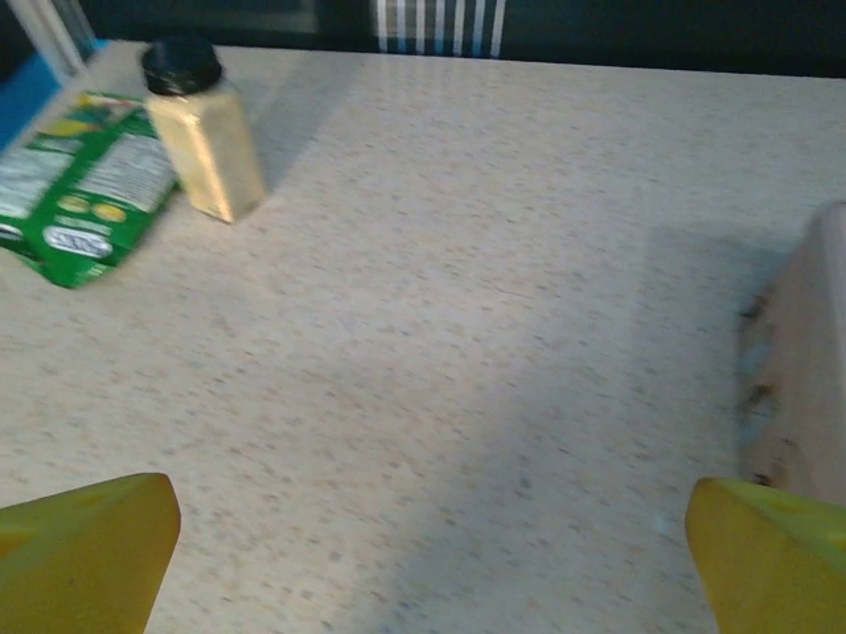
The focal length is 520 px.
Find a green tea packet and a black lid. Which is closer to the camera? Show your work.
Green tea packet: at (86, 188), depth ≈ 34.2 cm
Black lid: at (180, 65), depth ≈ 27.8 cm
Depths: 27.8 < 34.2
Answer: black lid
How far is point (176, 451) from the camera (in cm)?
25.9
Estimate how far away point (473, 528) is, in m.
0.24
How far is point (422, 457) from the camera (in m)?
0.26
